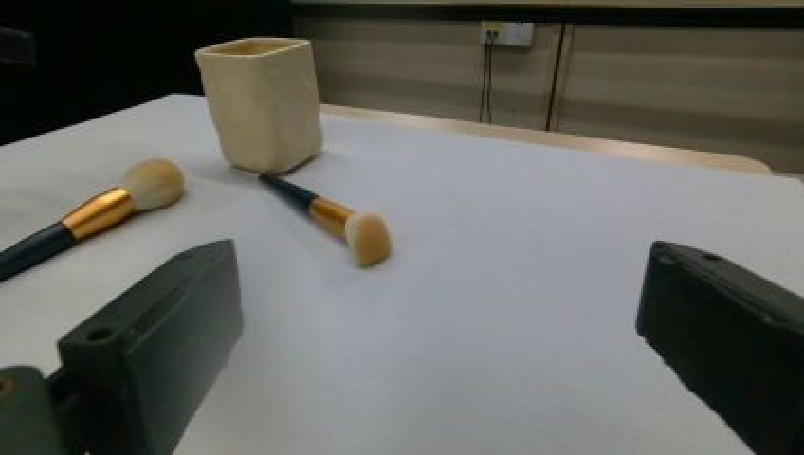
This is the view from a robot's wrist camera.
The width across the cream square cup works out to ten centimetres.
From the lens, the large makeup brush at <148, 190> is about thirty-three centimetres away.
